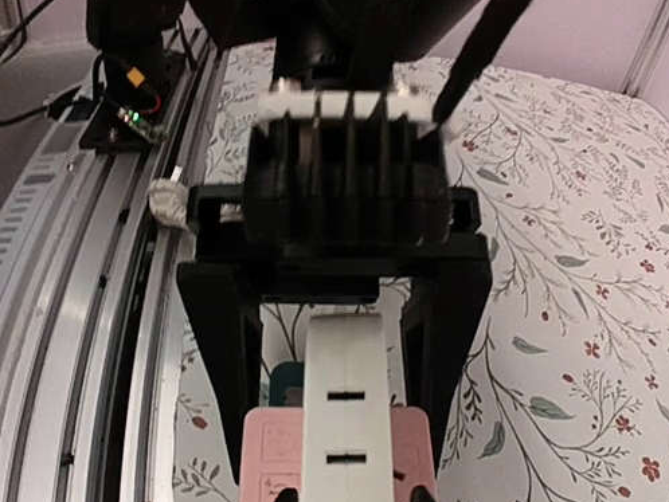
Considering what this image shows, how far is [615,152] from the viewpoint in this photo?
1.604ft

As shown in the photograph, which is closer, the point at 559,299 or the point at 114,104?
the point at 559,299

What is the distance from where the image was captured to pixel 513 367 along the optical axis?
263 millimetres

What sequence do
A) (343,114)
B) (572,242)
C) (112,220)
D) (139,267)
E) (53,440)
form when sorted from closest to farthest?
(343,114), (53,440), (139,267), (112,220), (572,242)

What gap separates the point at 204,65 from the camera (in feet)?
1.632

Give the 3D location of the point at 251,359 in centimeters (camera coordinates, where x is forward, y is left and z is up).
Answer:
(15.2, 2.8, -3.7)

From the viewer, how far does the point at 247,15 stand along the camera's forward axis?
18.8 centimetres

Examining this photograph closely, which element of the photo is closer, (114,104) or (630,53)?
(114,104)

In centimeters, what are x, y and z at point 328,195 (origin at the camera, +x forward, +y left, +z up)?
(7.6, 0.1, 0.9)

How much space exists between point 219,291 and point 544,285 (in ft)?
0.846

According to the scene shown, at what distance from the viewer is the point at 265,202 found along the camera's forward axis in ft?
0.244

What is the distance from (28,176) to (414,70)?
1.495 feet

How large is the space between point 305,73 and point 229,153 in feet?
0.706

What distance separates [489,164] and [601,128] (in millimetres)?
253

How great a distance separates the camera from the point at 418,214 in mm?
75

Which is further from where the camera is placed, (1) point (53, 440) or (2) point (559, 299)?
(2) point (559, 299)

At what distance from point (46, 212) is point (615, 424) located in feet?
1.408

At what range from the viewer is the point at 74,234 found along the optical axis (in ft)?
0.966

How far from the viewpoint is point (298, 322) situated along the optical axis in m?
0.269

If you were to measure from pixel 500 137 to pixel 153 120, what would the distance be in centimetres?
34.8

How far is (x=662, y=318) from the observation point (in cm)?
30.4

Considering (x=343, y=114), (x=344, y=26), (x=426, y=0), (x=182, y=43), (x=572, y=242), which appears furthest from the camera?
(x=182, y=43)

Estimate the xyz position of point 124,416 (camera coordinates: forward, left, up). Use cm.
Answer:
(21.9, 11.4, -8.8)
